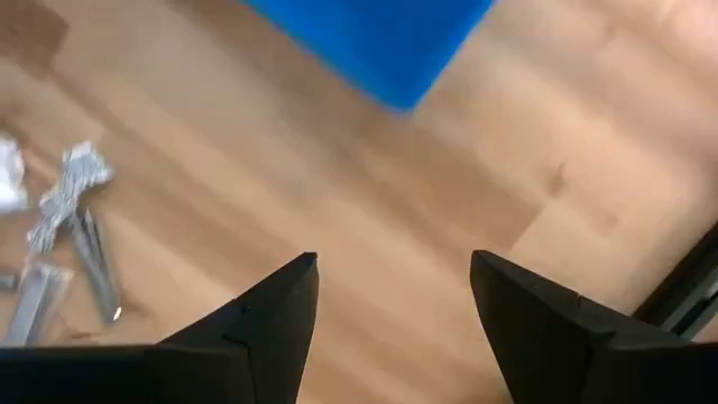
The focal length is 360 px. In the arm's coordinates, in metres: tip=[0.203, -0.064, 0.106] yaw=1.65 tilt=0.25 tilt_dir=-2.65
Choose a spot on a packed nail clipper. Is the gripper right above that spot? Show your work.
Packed nail clipper: at (43, 281)
Going straight down, the gripper lands at: (401, 206)
Offset right in the image ≈ -0.244 m
Offset up in the image ≈ -0.055 m
Image right, in the arm's axes = (cos(yaw), sin(yaw)) = (cos(1.65), sin(1.65)) = (-0.079, 0.997)
Image up, in the arm's axes = (-sin(yaw), cos(yaw)) = (-0.997, -0.079)
Move = offset right * image right + offset up * image up = -0.244 * (-0.079, 0.997) + (-0.055) * (-0.997, -0.079) = (0.074, -0.239) m
Target = tip + move = (0.203, -0.064) + (0.074, -0.239) = (0.277, -0.303) m
Distance to move = sqrt(0.074^2 + (-0.239)^2) = 0.250 m
Lined up (within 0.02 m)? 0.250 >= 0.02, so no
